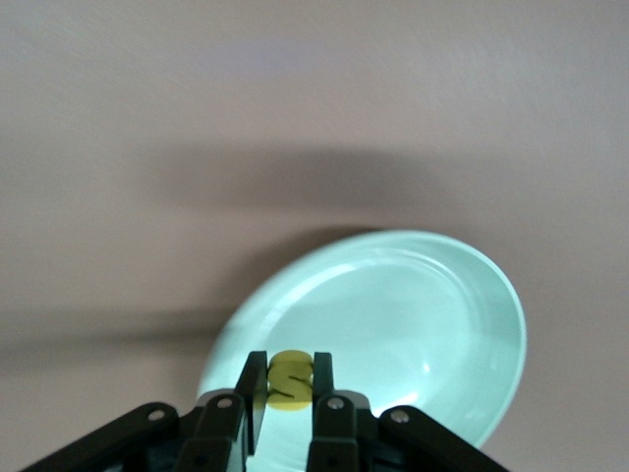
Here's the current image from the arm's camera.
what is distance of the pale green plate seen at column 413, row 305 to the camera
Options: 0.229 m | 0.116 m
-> 0.229 m
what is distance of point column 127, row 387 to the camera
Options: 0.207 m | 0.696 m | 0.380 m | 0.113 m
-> 0.207 m
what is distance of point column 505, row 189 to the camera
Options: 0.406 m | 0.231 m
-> 0.231 m
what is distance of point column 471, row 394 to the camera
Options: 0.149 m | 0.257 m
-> 0.257 m
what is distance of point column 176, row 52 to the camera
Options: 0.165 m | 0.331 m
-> 0.165 m
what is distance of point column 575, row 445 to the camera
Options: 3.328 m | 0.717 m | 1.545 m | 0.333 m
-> 0.333 m
